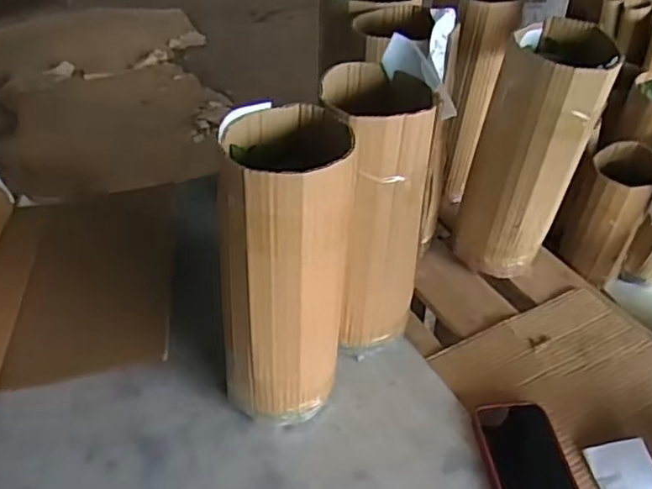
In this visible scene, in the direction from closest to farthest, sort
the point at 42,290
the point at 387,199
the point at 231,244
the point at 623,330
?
the point at 231,244, the point at 387,199, the point at 623,330, the point at 42,290

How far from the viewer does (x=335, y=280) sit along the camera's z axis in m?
0.567

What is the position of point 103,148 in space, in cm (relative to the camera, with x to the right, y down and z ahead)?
(-93.6, -40.5, 262.3)

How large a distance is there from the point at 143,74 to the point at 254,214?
96.79 inches

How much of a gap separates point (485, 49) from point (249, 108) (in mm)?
384

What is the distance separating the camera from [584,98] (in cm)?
61.8

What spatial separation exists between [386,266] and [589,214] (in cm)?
62.5

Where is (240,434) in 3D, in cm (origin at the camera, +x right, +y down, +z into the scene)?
(-9.0, 20.1, 65.9)

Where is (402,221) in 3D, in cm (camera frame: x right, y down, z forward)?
(7.5, -2.3, 61.7)

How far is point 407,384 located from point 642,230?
679 millimetres

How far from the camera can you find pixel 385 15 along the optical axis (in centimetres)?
72.8

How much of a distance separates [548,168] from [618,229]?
0.497 meters

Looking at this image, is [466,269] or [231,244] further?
[466,269]

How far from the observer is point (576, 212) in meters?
1.140

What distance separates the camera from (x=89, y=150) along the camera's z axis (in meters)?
2.612

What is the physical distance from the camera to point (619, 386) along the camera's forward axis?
69.1 centimetres

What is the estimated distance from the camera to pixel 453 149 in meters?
0.875

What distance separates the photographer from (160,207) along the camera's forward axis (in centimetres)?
98.8

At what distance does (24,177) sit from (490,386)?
236.9cm

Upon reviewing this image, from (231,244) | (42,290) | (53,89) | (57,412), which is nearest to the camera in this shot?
(231,244)

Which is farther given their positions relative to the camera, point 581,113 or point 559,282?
point 559,282

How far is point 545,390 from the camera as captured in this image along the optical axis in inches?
27.41
